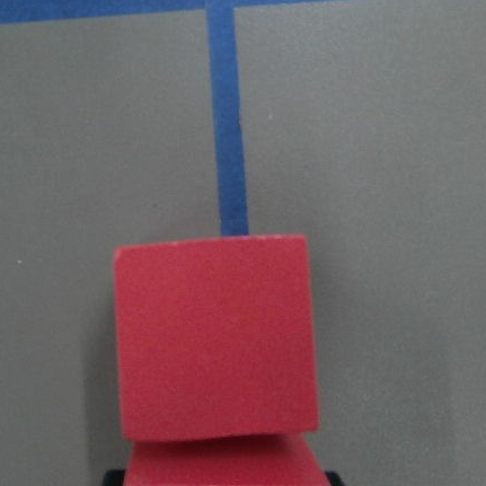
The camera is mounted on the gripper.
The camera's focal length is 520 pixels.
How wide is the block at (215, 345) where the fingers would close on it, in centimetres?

5.0 cm.

